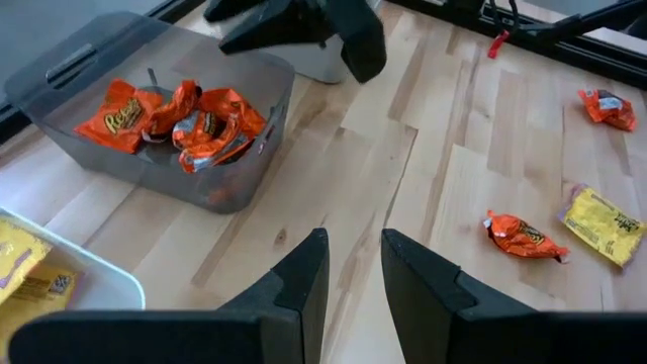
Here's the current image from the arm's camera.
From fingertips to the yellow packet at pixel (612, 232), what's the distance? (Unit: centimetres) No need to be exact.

About 37 centimetres.

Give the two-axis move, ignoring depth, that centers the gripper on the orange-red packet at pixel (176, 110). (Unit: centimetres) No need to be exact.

I'd say 16 centimetres left and 2 centimetres up.

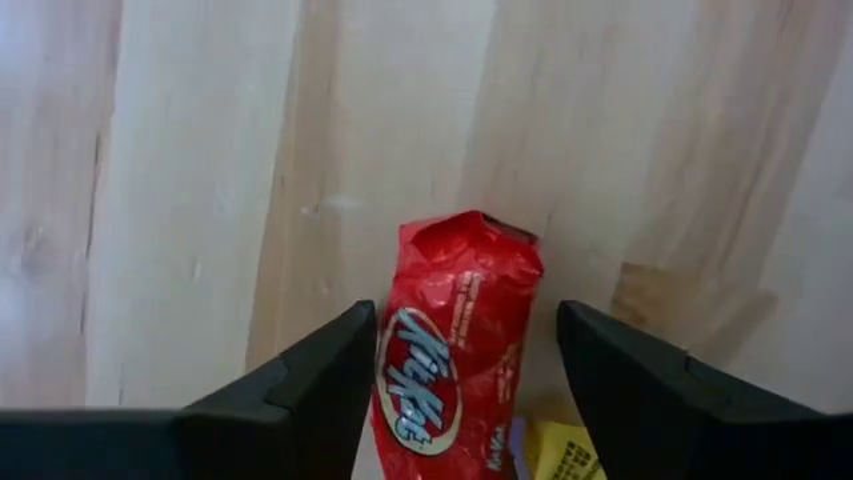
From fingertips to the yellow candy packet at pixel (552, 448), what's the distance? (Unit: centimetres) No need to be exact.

About 4 centimetres.

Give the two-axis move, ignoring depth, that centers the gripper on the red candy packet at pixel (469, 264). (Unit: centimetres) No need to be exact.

I'd say 0 centimetres left and 2 centimetres up.

